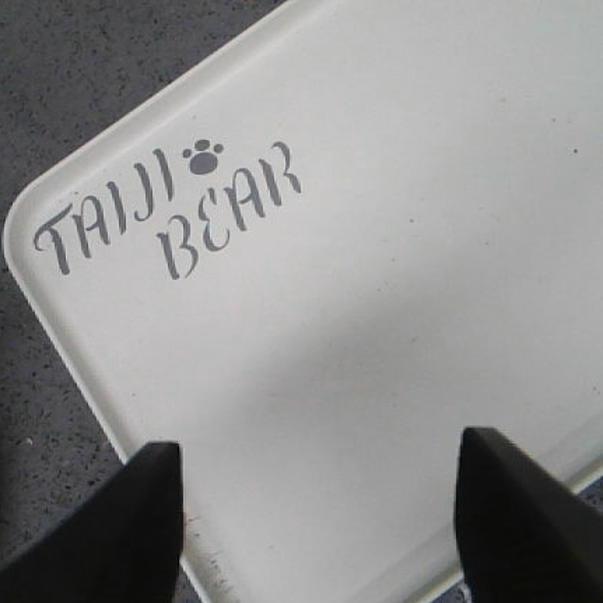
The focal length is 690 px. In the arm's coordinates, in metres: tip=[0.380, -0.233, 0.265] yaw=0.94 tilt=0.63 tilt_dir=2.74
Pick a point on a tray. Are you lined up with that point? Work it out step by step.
Tray: pixel (398, 224)
Where the gripper would land if it went straight down: (375, 473)
Error right in the picture ~ 0.012 m
Error up in the picture ~ 0.114 m
Picture right, in the arm's axes = (cos(yaw), sin(yaw)) = (cos(0.94), sin(0.94)) = (0.590, 0.808)
Picture up, in the arm's axes = (-sin(yaw), cos(yaw)) = (-0.808, 0.590)
Move = error right * picture right + error up * picture up = 0.012 * (0.590, 0.808) + 0.114 * (-0.808, 0.590) = (-0.085, 0.077) m
Target = tip + move = (0.380, -0.233) + (-0.085, 0.077) = (0.295, -0.156) m
Distance to move = sqrt((-0.085)**2 + 0.077**2) = 0.115 m
Lined up (within 0.02 m)? 0.115 >= 0.02, so no
